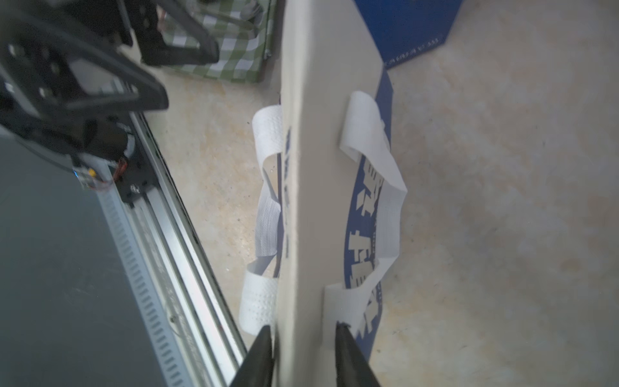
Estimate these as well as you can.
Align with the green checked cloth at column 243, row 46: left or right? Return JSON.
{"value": "left"}
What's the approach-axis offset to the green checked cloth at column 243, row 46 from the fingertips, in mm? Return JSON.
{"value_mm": 379}
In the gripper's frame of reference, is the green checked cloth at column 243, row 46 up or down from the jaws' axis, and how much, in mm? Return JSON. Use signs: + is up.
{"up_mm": 150}
